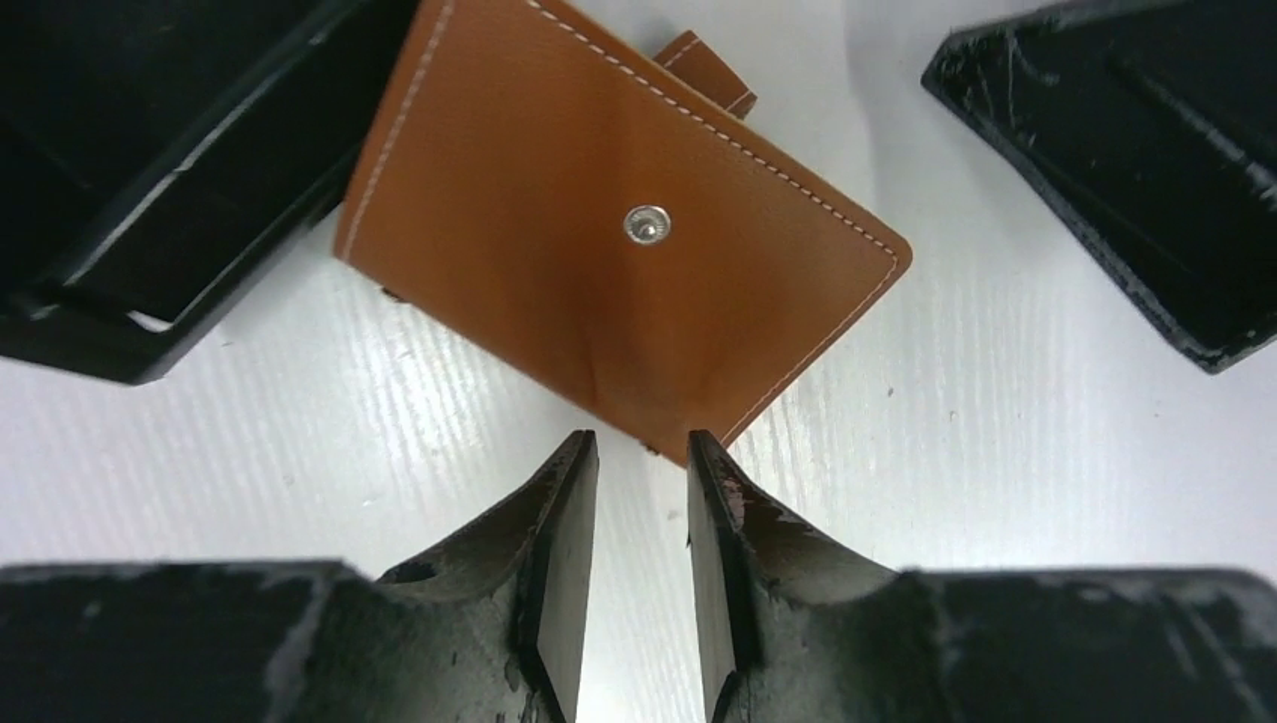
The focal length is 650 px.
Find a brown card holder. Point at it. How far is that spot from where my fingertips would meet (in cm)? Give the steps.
Where the fingertips would meet: pixel (640, 445), depth ≈ 14.9 cm
Brown card holder: pixel (542, 134), depth ≈ 11.4 cm
Forward = object depth - fingertip depth = 11.4 - 14.9 = -3.5 cm
Right of the fingertips ≈ -1.7 cm
Down from the fingertips ≈ -5.9 cm
Straight-line distance = √(forward² + right² + down²) = √((-3.5)² + (-1.7)² + (-5.9)²) = 7.1 cm
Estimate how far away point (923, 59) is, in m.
0.164
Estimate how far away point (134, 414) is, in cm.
16.1
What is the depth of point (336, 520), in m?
0.173
